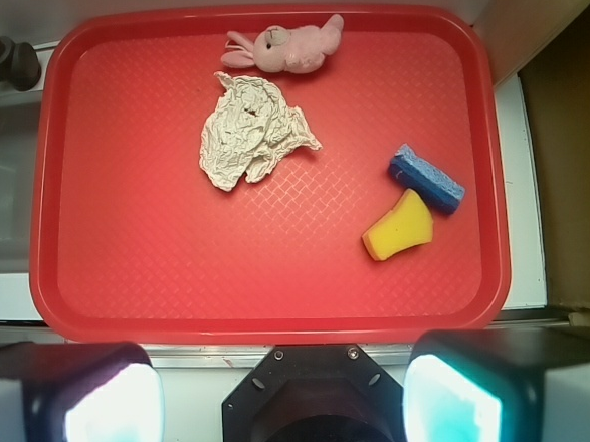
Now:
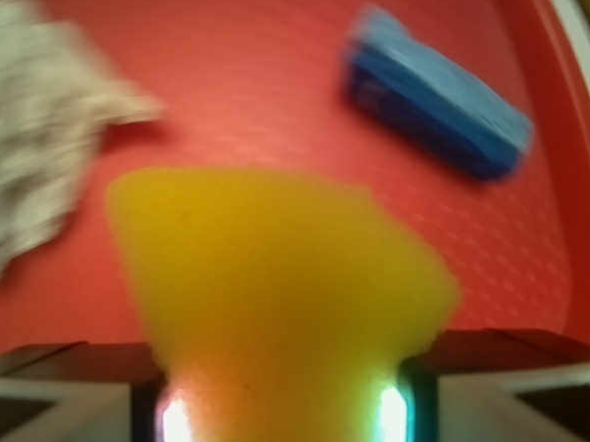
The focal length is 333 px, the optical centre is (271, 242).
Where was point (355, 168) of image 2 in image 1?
[388, 193]
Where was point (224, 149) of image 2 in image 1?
[338, 170]
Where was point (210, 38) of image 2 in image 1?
[345, 127]
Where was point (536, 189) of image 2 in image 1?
[471, 228]
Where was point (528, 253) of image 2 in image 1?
[460, 256]
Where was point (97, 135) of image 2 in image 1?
[292, 149]
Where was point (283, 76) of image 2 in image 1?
[370, 149]
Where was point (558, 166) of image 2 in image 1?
[485, 220]
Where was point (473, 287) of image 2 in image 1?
[428, 261]
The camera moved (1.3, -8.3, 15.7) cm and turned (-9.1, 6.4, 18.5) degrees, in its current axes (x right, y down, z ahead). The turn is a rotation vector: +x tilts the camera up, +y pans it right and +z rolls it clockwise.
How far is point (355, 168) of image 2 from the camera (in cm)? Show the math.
Same point in image 1: (388, 193)
Lens distortion: small
With the camera's turn undone = (388, 193) rotated by (9.1, -6.4, -18.5) degrees = (322, 111)
Disparity in y = 111 − 168 = -57 px
Pixels from centre = 111 − 242 = -131 px
Depth = (focal length × move down − pixels from centre × move ahead) ÷ disparity = (333 × (-8.3) − (-131) × 15.7) ÷ (-57) = (-2763.9 − (-2056.7)) ÷ (-57) = -707.2 ÷ (-57) = 12.4 cm
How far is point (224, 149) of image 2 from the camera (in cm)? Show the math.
Same point in image 1: (338, 170)
Lens distortion: small
With the camera's turn undone = (338, 170) rotated by (9.1, -6.4, -18.5) degrees = (267, 102)
Disparity in y = 102 − 149 = -47 px
Pixels from centre = 102 − 242 = -140 px
Depth = (focal length × move down − pixels from centre × move ahead) ÷ disparity = (333 × (-8.3) − (-140) × 15.7) ÷ (-47) = (-2763.9 − (-2198)) ÷ (-47) = -565.9 ÷ (-47) = 12.0 cm
